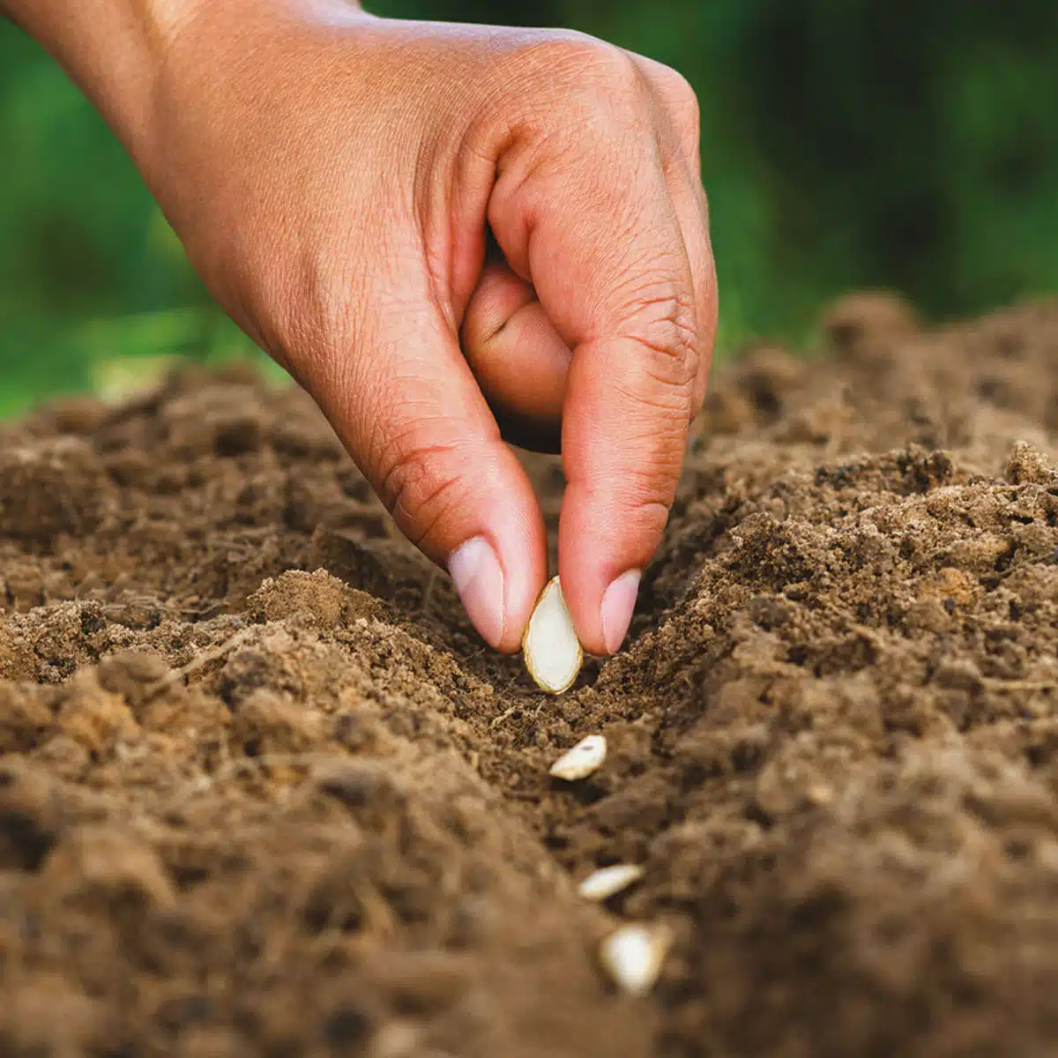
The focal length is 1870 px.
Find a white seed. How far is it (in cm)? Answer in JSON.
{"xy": [552, 642], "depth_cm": 28.4}
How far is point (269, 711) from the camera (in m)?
0.241
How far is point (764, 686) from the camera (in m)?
0.250
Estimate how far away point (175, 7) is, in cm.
31.9
